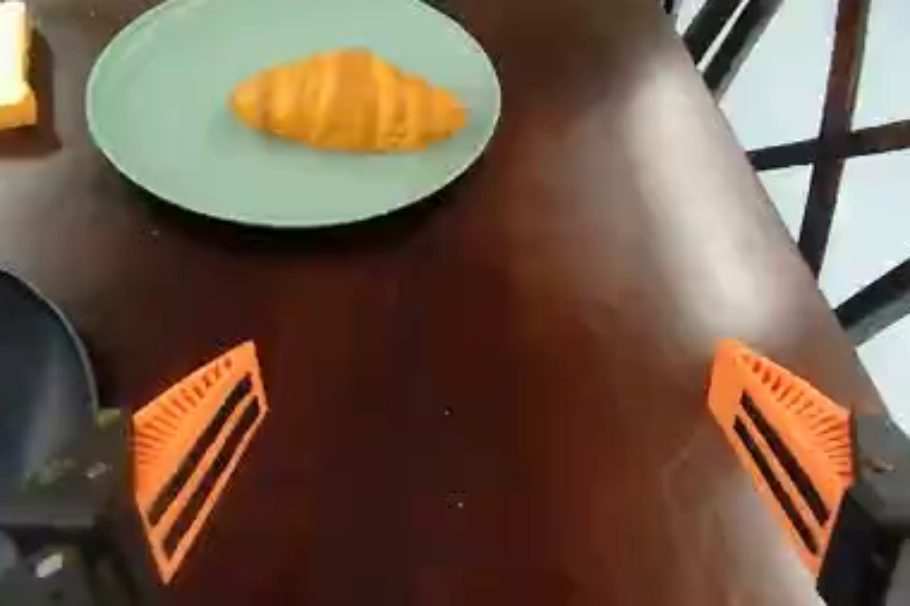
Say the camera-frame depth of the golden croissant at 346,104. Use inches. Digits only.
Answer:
13.4
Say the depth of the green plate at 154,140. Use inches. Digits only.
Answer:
13.2
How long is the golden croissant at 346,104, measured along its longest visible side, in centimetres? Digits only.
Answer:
13.8
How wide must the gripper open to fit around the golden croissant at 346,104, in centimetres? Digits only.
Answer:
5.9
